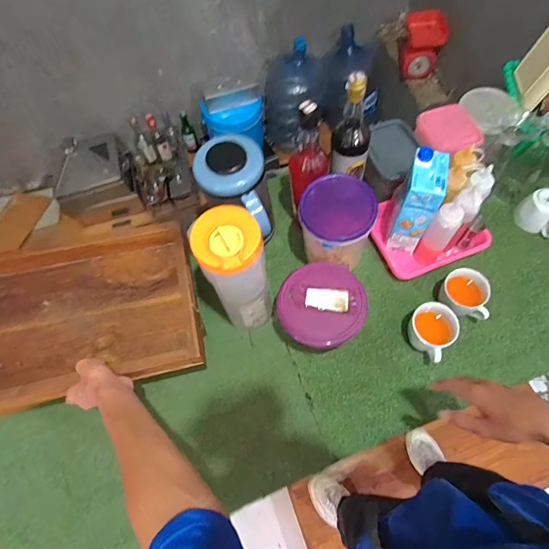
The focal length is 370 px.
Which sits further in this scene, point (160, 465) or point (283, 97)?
point (283, 97)

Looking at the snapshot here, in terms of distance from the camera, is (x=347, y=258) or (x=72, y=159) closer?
(x=347, y=258)

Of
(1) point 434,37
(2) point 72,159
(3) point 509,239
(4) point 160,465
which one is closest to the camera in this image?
(4) point 160,465

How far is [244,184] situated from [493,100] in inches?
23.64

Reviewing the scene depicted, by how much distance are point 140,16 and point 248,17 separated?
0.410m

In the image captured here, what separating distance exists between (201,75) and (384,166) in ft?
3.808

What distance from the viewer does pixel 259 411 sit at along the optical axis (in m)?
0.653

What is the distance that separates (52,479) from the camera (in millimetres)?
609

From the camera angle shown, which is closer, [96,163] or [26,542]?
[26,542]

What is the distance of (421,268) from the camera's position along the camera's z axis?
74.1cm

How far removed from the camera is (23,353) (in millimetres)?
603

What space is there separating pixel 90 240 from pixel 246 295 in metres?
1.281

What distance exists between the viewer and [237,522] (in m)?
1.330

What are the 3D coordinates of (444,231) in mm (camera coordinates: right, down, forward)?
(307, -76, 649)

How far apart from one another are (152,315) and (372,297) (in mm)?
415

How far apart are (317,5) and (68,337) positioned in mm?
1610

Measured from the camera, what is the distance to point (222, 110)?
5.229 feet

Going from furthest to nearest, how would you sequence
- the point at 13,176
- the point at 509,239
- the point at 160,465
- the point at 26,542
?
the point at 13,176, the point at 509,239, the point at 26,542, the point at 160,465

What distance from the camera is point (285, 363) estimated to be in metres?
0.688

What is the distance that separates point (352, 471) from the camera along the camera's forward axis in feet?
3.977

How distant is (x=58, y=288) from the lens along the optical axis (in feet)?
2.124

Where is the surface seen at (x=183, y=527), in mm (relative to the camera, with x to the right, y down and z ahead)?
(-73, 205, 290)

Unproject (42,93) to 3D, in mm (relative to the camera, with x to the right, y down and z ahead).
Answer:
(-972, -754, 1654)
